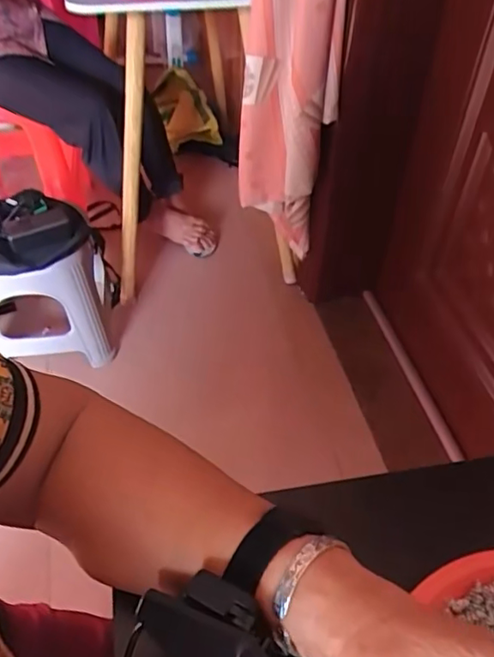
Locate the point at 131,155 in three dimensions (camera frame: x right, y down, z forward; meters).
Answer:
(-0.270, -0.405, 1.382)

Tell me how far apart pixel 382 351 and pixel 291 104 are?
64.4cm

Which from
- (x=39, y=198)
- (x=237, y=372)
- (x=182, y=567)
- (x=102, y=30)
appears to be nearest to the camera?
(x=182, y=567)

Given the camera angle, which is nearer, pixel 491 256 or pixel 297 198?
pixel 491 256

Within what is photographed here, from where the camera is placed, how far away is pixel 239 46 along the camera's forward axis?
6.986ft

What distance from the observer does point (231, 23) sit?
74.94 inches

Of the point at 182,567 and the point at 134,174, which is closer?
the point at 182,567

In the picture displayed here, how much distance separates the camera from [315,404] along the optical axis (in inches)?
57.31

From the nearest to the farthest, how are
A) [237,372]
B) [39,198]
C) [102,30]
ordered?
[39,198]
[237,372]
[102,30]

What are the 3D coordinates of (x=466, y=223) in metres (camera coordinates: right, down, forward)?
(0.440, -0.210, 1.170)

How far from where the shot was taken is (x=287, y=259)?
5.095ft

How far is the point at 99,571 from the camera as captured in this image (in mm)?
324

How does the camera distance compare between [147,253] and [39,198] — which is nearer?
[39,198]

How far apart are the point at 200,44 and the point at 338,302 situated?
1253 mm

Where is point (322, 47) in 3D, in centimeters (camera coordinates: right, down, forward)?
(13.5, -50.5, 105.9)

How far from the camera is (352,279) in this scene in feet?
5.183

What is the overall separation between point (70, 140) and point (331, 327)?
31.61 inches

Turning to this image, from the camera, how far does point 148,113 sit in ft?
4.888

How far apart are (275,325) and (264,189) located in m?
0.386

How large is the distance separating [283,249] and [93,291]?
0.493 meters

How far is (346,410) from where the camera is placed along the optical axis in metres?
1.420

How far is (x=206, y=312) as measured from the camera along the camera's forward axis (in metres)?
1.621
